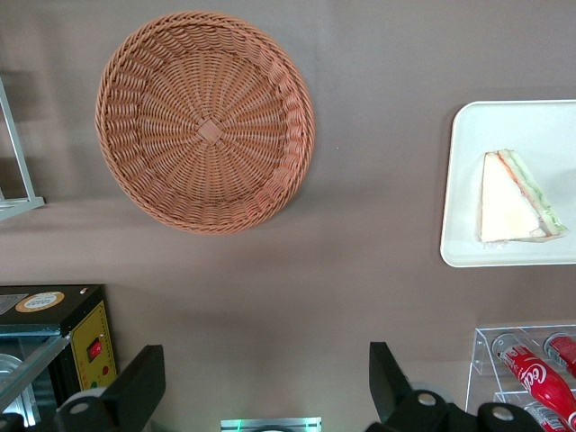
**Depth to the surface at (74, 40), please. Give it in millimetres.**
The camera is 488 millimetres from the surface at (74, 40).

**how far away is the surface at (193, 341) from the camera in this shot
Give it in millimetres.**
The surface at (193, 341) sits about 624 millimetres away.

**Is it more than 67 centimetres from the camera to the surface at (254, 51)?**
no

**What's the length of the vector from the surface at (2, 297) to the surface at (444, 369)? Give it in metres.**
They're about 0.764 metres apart.

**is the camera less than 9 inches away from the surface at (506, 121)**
no

